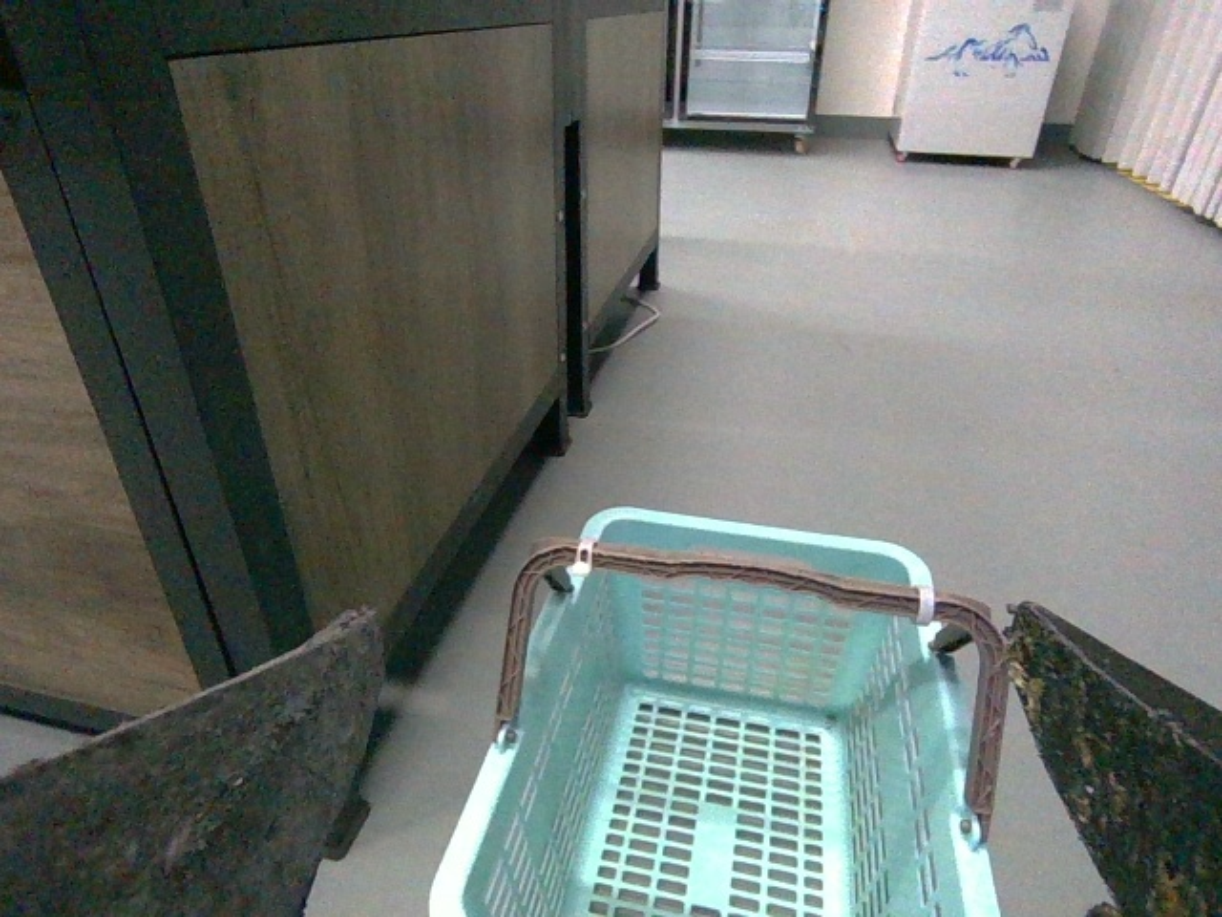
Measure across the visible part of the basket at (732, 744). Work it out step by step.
True size ≈ 28.9 cm
Edges: (499, 713), (1003, 713)
Size in pixels = 1003 - 499 = 504 px
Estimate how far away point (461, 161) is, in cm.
70.6
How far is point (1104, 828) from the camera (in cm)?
8.3
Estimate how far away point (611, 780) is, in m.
0.670
